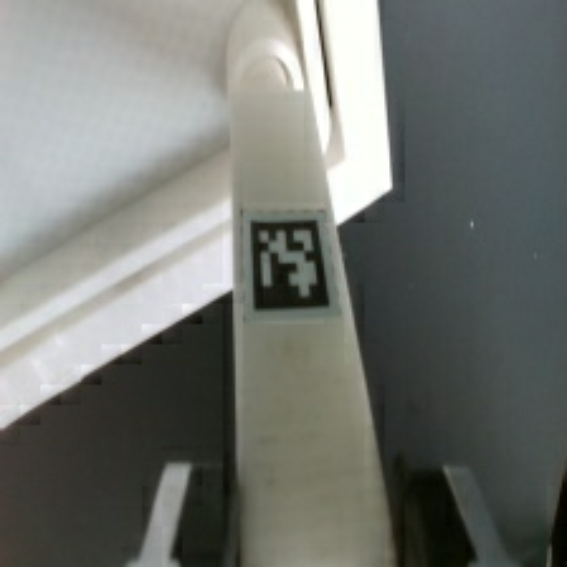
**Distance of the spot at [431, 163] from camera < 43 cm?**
yes

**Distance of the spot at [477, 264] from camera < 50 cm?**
yes

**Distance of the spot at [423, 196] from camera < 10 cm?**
no

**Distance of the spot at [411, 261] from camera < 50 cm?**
yes

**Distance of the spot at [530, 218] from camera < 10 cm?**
no

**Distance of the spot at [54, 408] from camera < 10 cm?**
no

